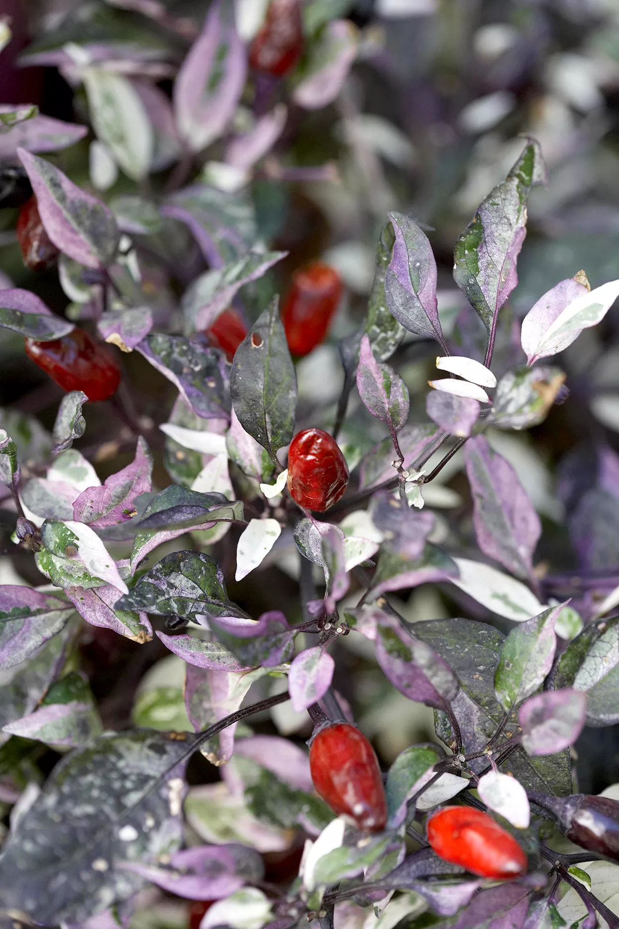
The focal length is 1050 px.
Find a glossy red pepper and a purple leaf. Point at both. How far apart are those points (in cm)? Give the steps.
Glossy red pepper: pixel (349, 776), depth ~ 17.8 cm
Purple leaf: pixel (496, 240), depth ~ 19.6 cm
Offset across the image ~ 9.8 cm
Depth offset = 19.6 - 17.8 = 1.8 cm
Straight-line distance = sqrt(offset across the image**2 + depth offset**2) = sqrt(9.8**2 + 1.8**2) = 10.0 cm
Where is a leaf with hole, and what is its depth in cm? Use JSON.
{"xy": [265, 382], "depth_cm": 19.5}
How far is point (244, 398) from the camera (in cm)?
19.5
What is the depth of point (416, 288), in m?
0.192
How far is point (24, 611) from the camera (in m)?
0.207
